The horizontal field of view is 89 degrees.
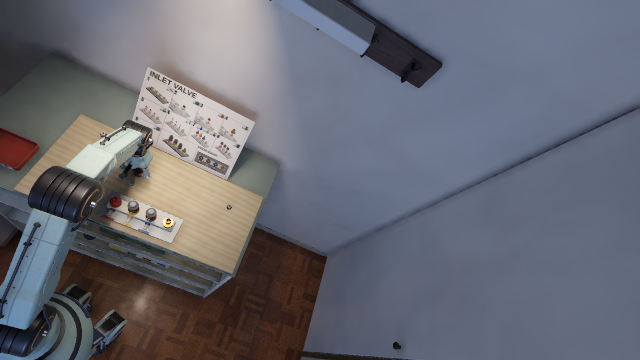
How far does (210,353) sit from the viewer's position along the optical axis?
1.91 metres

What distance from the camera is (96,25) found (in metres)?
1.15

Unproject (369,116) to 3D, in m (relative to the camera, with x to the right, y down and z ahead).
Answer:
(0.177, -0.227, 1.168)

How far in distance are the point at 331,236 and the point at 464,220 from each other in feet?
3.31

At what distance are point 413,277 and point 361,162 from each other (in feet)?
1.77

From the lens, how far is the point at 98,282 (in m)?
1.81

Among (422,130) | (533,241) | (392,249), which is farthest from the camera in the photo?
(392,249)

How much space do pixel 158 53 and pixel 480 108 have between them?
111.9 centimetres

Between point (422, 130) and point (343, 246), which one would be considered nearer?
point (422, 130)

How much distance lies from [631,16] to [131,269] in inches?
90.05

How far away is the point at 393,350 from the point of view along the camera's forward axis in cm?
131.1

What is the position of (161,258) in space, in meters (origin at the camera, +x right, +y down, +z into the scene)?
(-0.703, 0.348, 1.451)

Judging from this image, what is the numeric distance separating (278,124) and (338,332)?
3.815ft

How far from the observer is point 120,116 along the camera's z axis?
132.8 cm

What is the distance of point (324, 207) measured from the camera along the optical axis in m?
1.83

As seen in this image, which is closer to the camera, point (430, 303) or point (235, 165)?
point (430, 303)

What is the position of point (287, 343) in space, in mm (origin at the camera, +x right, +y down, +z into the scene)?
(-209, 1054, 2109)

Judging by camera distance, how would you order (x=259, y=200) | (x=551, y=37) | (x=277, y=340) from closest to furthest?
(x=551, y=37) < (x=259, y=200) < (x=277, y=340)

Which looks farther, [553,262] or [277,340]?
[277,340]

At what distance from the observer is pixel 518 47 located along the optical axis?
836 mm

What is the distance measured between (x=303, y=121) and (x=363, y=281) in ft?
3.16

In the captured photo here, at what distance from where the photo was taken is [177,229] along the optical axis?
4.032 feet

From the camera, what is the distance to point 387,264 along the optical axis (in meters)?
1.63
